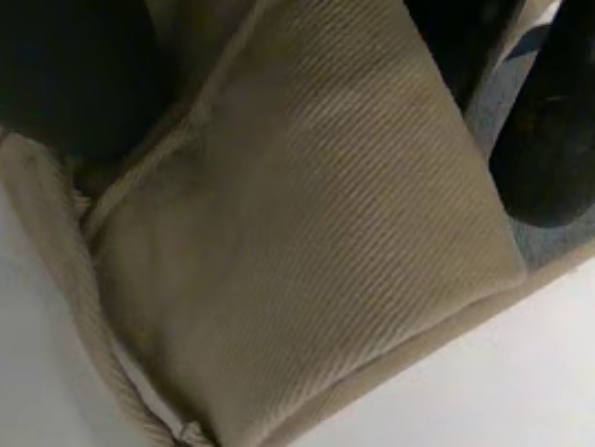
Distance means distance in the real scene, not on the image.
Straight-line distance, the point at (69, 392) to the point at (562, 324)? 10.5 cm.
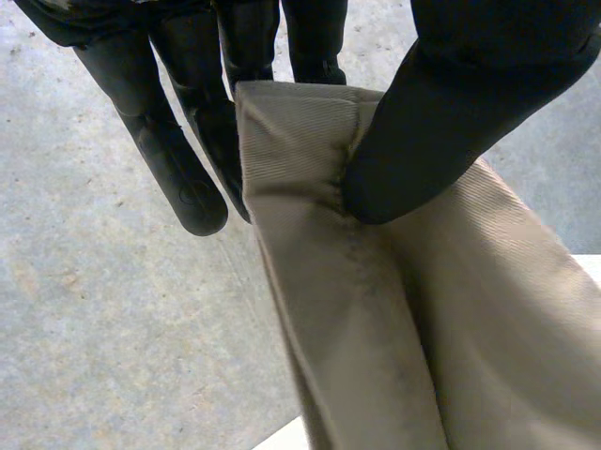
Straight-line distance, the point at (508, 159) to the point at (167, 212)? 84.0 cm.
